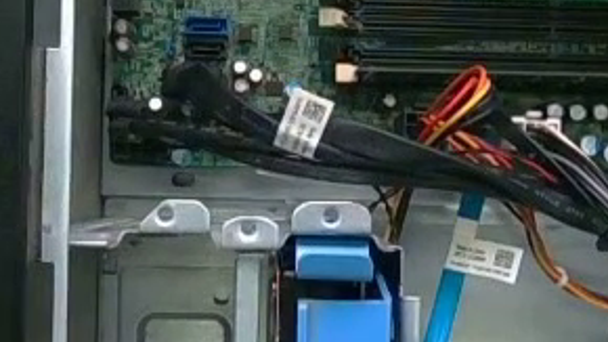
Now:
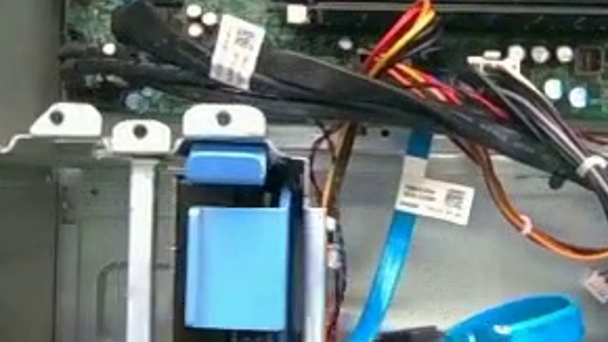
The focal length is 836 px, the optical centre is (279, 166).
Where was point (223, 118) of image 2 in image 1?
[330, 216]
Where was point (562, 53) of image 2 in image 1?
[599, 111]
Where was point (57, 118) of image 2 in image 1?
[166, 214]
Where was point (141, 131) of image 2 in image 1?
[249, 227]
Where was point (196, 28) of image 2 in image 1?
[241, 84]
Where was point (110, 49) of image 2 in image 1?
[156, 104]
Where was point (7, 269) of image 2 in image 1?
hidden
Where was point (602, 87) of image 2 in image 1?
out of view
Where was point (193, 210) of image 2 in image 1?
[301, 304]
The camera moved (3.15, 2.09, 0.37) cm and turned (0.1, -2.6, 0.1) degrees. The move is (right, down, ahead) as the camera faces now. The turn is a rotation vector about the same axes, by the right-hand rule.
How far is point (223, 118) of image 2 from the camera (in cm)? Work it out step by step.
Match in image 1: (330, 216)
Lens distortion: small
Without the rotation = (330, 216) rotated by (-0.1, 2.6, -0.1) degrees = (368, 218)
Parallax in x = 368 - 223 = 145 px
Pixels from centre = 368 - 279 = 89 px
Depth = (focal length * move right - pixels from centre * move ahead) / parallax = (836 * 3.15 - 89 * 0.37) / 145 = (2633.4 - 32.93) / 145 = 2600.47 / 145 = 17.9 cm
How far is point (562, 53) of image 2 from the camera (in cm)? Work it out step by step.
Match in image 1: (599, 111)
Lens distortion: small
Without the rotation = (599, 111) rotated by (-0.1, 2.6, -0.1) degrees = (643, 111)
Parallax in x = 643 - 562 = 81 px
Pixels from centre = 643 - 279 = 364 px
Depth = (focal length * move right - pixels from centre * move ahead) / parallax = (836 * 3.15 - 364 * 0.37) / 81 = (2633.4 - 134.68) / 81 = 2498.72 / 81 = 30.8 cm
